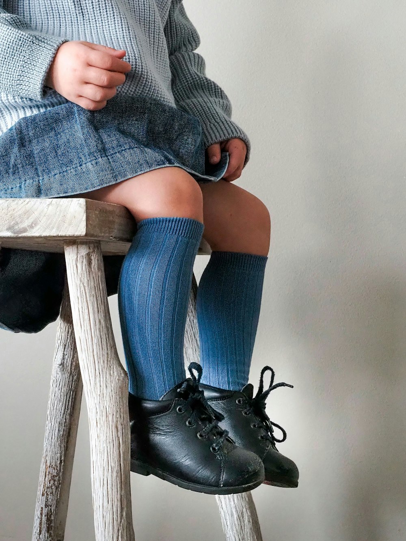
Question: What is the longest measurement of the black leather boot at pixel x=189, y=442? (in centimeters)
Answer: 15.1

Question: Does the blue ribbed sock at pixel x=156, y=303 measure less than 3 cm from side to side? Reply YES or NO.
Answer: NO

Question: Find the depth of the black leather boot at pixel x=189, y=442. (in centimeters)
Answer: 76.7

